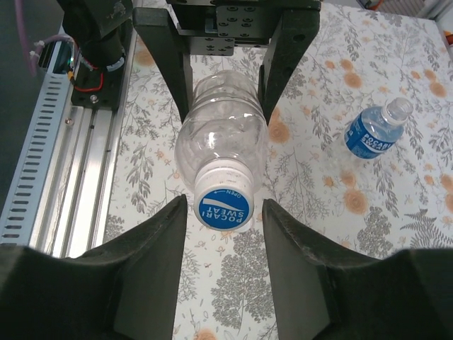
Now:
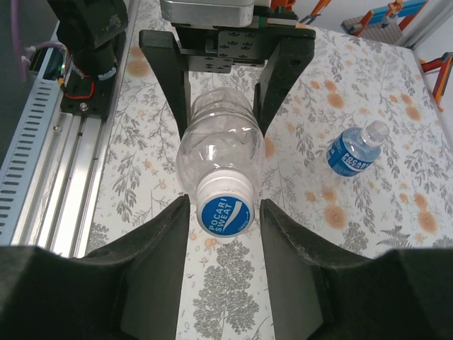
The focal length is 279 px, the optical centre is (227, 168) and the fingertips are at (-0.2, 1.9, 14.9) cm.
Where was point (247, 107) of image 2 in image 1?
[251, 91]
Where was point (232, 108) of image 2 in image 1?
[234, 93]
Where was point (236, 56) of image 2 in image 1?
[237, 35]
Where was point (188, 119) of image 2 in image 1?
[189, 106]
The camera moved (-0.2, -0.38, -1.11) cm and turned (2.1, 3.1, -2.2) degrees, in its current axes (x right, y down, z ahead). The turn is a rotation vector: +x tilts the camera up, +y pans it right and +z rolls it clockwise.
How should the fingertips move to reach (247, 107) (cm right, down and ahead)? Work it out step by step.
In image 1: (251, 91)
Lens distortion: small
With the camera's turn undone = (251, 91) rotated by (-2.1, -3.1, 2.2) degrees = (238, 103)
Shift in x = 238 − 247 = -9 px, too small to triangulate
Depth by eye ≈ 22.5 cm
Right of the camera = (x − centre x) × depth / focal length = (247 − 227) × 22.5 / 279 = 1.6 cm
Down from the camera = (y − centre y) × depth / focal length = (107 − 168) × 22.5 / 279 = -4.9 cm
From the fingertips = (right, down, depth) − fingertips = (1.6, -4.9, 22.5) − (-0.2, 1.9, 14.9) = (1.8, -6.8, 7.6) cm
Between the fingers? no
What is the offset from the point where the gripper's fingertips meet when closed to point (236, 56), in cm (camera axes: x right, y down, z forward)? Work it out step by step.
In image 1: (237, 35)
Lens distortion: small
With the camera's turn undone = (237, 35) rotated by (-2.1, -3.1, 2.2) degrees = (227, 48)
Shift in x = 227 − 236 = -9 px, too small to triangulate
Depth by eye ≈ 21.0 cm
Right of the camera = (x − centre x) × depth / focal length = (236 − 227) × 21.0 / 279 = 0.7 cm
Down from the camera = (y − centre y) × depth / focal length = (56 − 168) × 21.0 / 279 = -8.4 cm
From the fingertips = (right, down, depth) − fingertips = (0.7, -8.4, 21.0) − (-0.2, 1.9, 14.9) = (0.9, -10.3, 6.1) cm
Between the fingers? no
